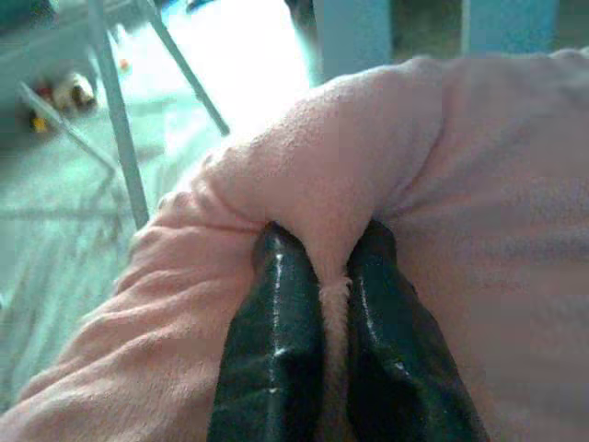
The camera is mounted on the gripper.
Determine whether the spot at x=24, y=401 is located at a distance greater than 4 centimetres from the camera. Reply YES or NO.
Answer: YES
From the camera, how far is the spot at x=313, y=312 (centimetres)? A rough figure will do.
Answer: 6 centimetres
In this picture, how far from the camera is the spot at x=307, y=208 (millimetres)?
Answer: 78 millimetres
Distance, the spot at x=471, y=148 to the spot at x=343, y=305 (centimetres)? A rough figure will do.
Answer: 7 centimetres
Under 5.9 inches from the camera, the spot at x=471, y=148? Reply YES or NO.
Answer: YES
